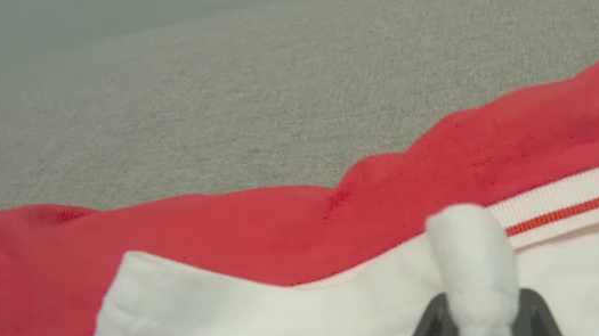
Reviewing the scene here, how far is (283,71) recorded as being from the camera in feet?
0.95

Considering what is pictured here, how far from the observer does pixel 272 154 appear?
0.777 ft

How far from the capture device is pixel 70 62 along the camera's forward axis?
408mm

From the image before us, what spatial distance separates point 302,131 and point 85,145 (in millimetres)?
116

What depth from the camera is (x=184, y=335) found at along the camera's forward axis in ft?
0.45

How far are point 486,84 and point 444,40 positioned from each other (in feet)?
0.15

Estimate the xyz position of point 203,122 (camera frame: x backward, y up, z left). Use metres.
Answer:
(-0.276, 0.019, 0.040)

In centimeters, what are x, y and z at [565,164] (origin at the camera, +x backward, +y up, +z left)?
(-12.7, 0.2, -6.3)

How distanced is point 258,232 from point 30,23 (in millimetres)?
695

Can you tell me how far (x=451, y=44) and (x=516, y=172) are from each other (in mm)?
134

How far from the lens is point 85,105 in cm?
34.1

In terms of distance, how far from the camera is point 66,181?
11.05 inches

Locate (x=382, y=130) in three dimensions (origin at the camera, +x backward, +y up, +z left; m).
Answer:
(-0.221, 0.015, -0.032)

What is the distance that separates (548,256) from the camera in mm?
115

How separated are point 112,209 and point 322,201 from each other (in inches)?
4.01

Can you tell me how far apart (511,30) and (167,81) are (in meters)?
0.18

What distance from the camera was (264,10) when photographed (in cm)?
36.1

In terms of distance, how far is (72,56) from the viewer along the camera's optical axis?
414 mm
